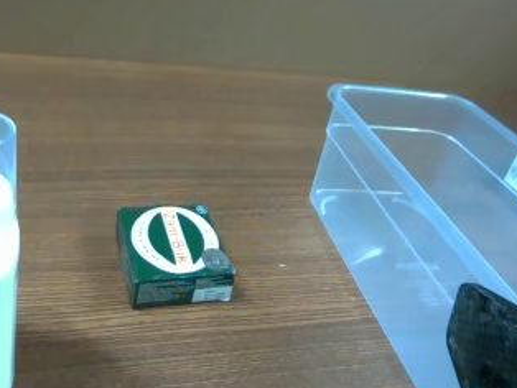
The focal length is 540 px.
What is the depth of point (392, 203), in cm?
32.1
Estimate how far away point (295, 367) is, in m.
0.29
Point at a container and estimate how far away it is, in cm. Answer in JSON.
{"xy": [433, 227], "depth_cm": 27.8}
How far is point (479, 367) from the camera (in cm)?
8.5
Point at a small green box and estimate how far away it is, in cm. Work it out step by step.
Location: (178, 268)
Edges: (121, 259), (224, 249)
Size in the image = √((224 - 121)² + (259 - 249)²) = 103 px
Physical size ≈ 6.4 cm
Depth = focal length · physical size / size in the image = 540 · 6.4 / 103 = 33.6 cm
